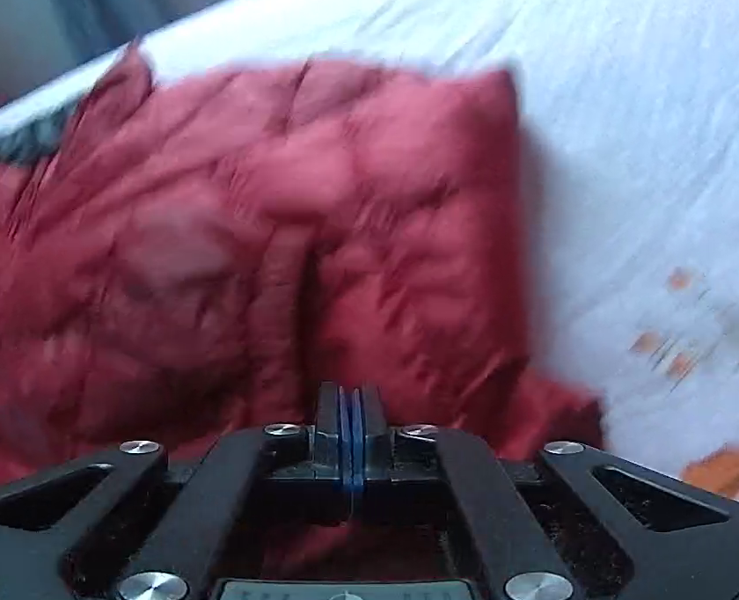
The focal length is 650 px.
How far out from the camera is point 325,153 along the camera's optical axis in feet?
0.80

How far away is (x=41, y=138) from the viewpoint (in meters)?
0.37

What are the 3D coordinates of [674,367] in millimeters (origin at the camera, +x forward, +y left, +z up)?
(184, -93, -22)

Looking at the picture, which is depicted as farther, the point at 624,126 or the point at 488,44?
the point at 488,44

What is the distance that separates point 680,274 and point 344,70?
0.607 feet

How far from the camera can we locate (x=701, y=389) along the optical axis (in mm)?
177

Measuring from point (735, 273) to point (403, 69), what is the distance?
0.18 metres

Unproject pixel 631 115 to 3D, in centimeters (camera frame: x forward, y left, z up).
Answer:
(25.4, -11.2, 7.6)

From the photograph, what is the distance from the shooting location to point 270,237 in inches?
8.68

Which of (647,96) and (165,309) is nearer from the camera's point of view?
(165,309)

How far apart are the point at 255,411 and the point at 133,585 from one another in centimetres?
13.1

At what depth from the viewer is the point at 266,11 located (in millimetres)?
425

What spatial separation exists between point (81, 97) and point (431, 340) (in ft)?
1.05

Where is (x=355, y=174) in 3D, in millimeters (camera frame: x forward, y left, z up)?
(228, 5, 44)

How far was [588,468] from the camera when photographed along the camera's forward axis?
86 millimetres

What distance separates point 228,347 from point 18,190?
0.757 ft

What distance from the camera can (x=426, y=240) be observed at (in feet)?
0.64

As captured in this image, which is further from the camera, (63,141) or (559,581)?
(63,141)

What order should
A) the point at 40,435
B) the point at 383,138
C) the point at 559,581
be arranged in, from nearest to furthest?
the point at 559,581
the point at 40,435
the point at 383,138

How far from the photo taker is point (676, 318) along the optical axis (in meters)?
0.19

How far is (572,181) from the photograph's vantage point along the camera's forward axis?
0.799 ft

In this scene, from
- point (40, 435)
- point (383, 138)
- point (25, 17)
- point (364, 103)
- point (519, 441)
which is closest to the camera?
point (519, 441)

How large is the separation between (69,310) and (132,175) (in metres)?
0.08
